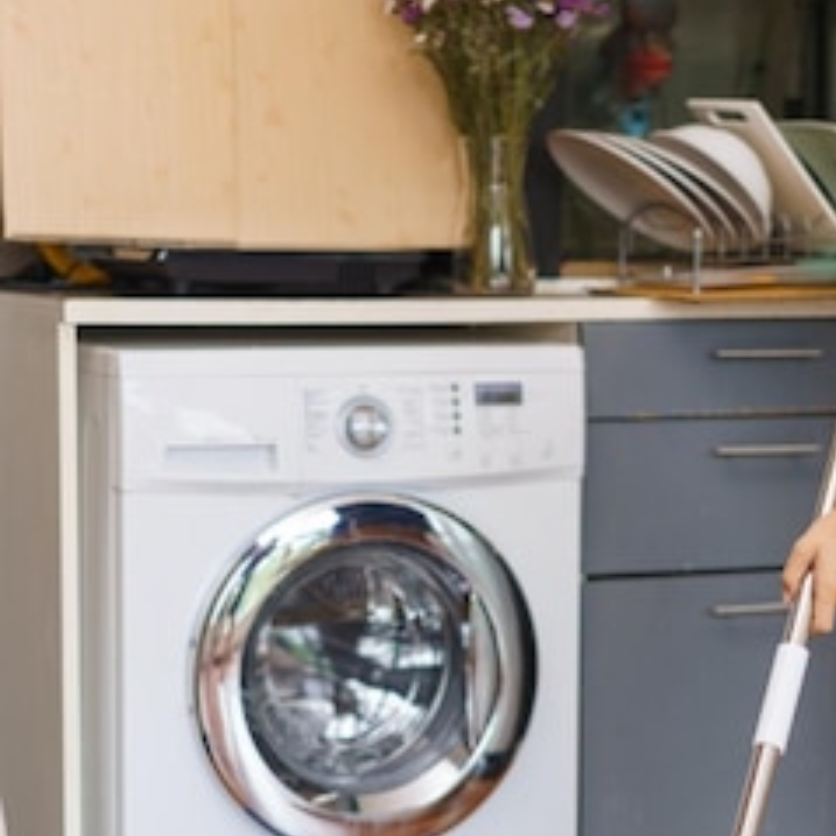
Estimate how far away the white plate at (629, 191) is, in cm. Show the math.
Opposite edges: (552, 131), (706, 251)
Actual size ≈ 24.2 cm
Size in pixels = √((706 − 552)² + (251 − 131)²) = 195 px
Focal length ≈ 3180 px
Distance = focal length × actual size ÷ size in pixels = 3180 × 24.2 ÷ 195 = 394.6 cm
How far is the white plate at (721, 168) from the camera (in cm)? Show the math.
Opposite edges: (659, 130), (771, 231)
Actual size ≈ 18.7 cm
Size in pixels = √((771 − 659)² + (231 − 130)²) = 151 px
Distance = focal length × actual size ÷ size in pixels = 3180 × 18.7 ÷ 151 = 393.8 cm
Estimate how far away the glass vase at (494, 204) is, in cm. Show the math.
Opposite edges: (498, 133), (501, 295)
Actual size ≈ 19.0 cm
Size in pixels = √((501 − 498)² + (295 − 133)²) = 162 px
Distance = focal length × actual size ÷ size in pixels = 3180 × 19.0 ÷ 162 = 373.0 cm
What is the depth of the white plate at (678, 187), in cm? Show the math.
Opposite edges: (629, 228), (739, 229)
Actual size ≈ 13.5 cm
Size in pixels = √((739 − 629)² + (229 − 228)²) = 110 px
Distance = focal length × actual size ÷ size in pixels = 3180 × 13.5 ÷ 110 = 390.3 cm
